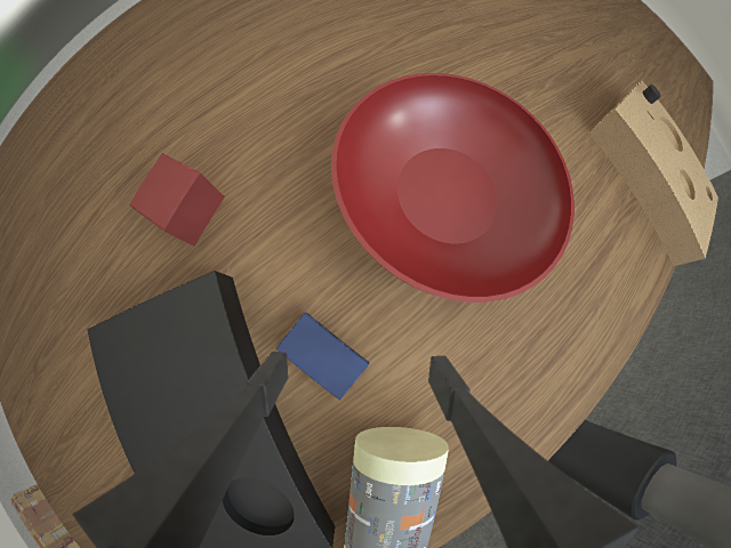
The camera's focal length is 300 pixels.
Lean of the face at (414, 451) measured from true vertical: 0°
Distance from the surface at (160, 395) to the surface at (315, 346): 4.6 in
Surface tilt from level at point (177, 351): 0°
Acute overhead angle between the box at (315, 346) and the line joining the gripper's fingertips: 37°
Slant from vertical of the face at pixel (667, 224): 0°
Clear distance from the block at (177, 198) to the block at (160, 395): 1.4 in
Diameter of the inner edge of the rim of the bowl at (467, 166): 6.5 in
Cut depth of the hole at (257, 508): 0.5 in
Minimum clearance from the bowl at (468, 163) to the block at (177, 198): 3.5 in
